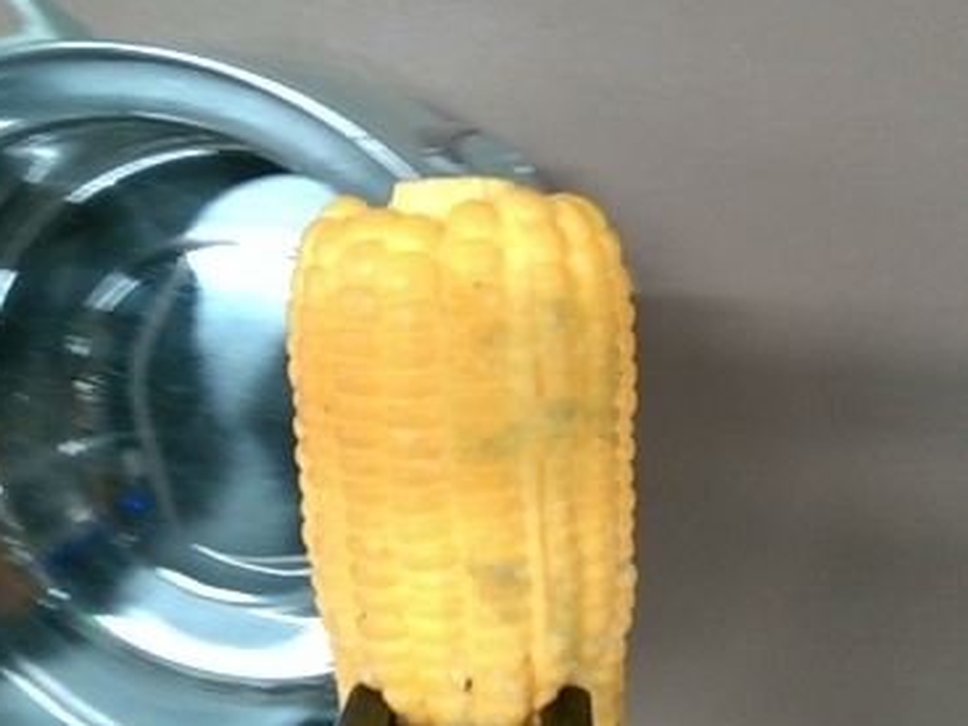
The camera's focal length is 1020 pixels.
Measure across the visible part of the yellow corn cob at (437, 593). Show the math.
Actual size ≈ 4.9 cm
Endpoints: (316, 597), (633, 588)
Size in the image = √((633 - 316)² + (597 - 588)²) = 317 px
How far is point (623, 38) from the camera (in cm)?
36.2
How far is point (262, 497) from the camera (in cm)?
37.8
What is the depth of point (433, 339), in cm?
13.5
